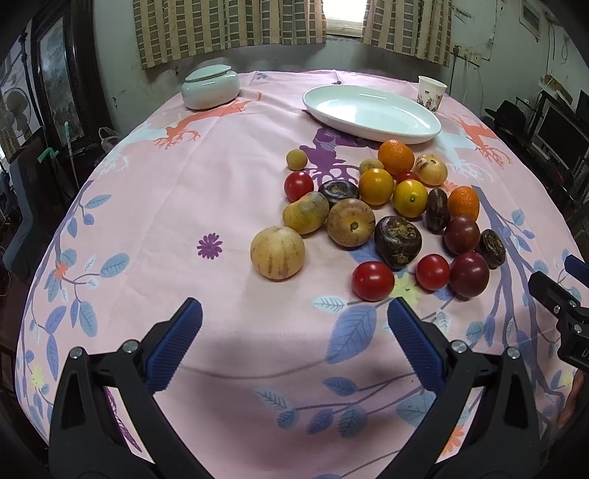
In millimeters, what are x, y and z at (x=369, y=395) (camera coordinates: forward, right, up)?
(114, 49, -106)

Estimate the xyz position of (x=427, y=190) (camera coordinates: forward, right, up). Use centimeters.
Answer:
(24.5, 16.7, 5.4)

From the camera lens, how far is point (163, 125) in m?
0.38

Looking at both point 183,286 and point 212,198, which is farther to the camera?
point 212,198

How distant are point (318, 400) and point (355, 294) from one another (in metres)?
0.08

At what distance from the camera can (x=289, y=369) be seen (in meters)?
0.13

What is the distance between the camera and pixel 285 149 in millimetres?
292

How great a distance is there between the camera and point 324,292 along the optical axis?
0.552 ft

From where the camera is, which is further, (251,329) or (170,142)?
(170,142)

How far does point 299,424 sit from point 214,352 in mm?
78

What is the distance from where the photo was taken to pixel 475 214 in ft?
0.61

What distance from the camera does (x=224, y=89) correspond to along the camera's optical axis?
1.315ft

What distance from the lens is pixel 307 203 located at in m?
0.18

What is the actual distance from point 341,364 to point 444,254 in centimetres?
14.6

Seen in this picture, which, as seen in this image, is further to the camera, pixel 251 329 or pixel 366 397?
pixel 251 329

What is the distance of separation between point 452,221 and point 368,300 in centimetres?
11.6

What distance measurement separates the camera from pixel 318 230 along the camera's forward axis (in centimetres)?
20.8

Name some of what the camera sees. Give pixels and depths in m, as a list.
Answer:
- pink floral tablecloth (184, 184): 0.253 m
